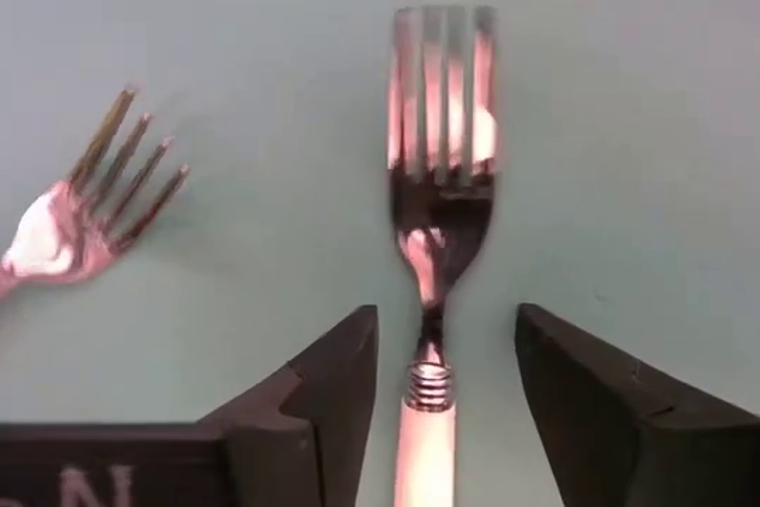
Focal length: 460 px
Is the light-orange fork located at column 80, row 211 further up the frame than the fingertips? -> Yes.
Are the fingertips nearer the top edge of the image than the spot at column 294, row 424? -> Yes.
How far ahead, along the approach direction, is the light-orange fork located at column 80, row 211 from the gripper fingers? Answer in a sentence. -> The remaining forward travel before the fingers are even with the light-orange fork located at column 80, row 211 is 24 mm.
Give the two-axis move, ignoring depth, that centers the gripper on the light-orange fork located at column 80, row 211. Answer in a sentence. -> The planar move that aligns the end effector with the light-orange fork located at column 80, row 211 is 102 mm to the left and 22 mm up.
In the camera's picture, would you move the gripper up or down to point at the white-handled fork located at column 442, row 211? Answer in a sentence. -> For pointing at the white-handled fork located at column 442, row 211, the required shift in the wrist image is up.
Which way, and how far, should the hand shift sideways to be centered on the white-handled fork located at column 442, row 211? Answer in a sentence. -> To be in line with the white-handled fork located at column 442, row 211, the fingertips should slide 4 mm to the left.
